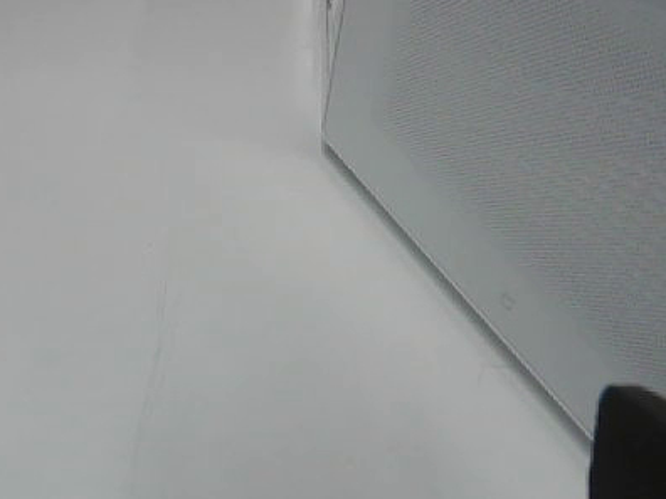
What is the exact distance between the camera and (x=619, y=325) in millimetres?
346

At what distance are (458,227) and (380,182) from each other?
0.224 feet

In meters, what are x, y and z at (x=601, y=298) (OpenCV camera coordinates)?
(0.109, 0.020, 0.350)

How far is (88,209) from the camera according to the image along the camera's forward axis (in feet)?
1.53

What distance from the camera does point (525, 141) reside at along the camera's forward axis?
35.8 cm

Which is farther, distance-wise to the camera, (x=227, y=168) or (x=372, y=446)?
(x=227, y=168)

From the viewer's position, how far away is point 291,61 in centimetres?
57.6

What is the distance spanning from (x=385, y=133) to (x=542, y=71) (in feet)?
0.42

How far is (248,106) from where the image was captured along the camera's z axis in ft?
1.78

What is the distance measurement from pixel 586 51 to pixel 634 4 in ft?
0.09

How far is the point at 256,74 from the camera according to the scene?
564 mm

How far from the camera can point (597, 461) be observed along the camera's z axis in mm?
124

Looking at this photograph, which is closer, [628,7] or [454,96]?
[628,7]

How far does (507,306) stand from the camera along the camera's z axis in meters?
0.41

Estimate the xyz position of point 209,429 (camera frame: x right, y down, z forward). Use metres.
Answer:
(-0.057, 0.082, 0.377)

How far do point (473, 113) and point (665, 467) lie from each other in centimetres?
29.2

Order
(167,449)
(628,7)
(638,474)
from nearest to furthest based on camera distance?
(638,474), (628,7), (167,449)

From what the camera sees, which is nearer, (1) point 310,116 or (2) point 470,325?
(2) point 470,325

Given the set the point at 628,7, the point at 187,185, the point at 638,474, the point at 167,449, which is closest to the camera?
the point at 638,474

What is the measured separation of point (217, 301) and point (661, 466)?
1.108ft

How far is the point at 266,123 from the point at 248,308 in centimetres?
15.2

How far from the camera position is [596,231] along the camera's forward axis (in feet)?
1.11

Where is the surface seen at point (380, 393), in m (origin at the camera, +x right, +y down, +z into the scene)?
(0.023, 0.069, 0.398)
